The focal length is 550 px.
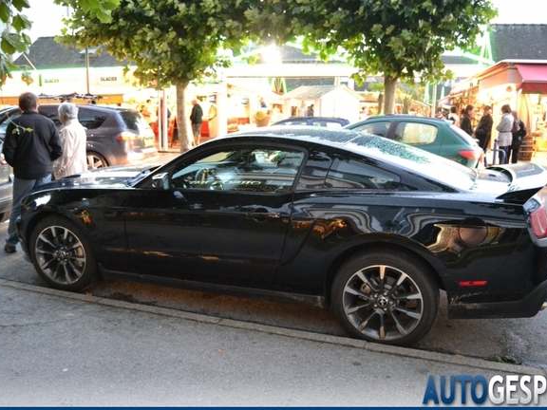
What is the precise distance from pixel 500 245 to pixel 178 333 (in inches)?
92.2

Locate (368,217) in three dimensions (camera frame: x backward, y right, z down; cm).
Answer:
(-378, 66, 9)

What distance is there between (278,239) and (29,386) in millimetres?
1860

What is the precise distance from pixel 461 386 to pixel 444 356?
36 cm

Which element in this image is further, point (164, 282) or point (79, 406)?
point (164, 282)

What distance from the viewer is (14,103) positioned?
65.9ft

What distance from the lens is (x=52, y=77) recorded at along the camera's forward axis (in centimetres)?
2009

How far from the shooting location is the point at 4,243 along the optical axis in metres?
6.68

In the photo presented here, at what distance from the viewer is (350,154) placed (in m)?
4.04

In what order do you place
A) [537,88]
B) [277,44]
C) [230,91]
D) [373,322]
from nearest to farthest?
[373,322]
[277,44]
[537,88]
[230,91]

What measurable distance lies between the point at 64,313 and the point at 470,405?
3.10 metres

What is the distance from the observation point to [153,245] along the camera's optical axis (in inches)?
175

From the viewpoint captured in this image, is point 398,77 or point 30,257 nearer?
point 30,257

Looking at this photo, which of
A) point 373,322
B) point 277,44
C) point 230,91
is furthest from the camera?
point 230,91

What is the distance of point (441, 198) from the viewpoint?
3697 mm

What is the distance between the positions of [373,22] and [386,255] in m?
8.84

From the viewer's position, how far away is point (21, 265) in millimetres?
5792

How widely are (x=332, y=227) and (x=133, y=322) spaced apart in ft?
5.67

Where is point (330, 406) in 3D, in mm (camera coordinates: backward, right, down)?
(-3115, 326, 1144)

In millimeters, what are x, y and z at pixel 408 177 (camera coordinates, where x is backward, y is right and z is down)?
(-3874, 955, -191)

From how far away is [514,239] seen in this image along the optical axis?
354 centimetres

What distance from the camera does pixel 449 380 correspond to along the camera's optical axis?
11.3ft
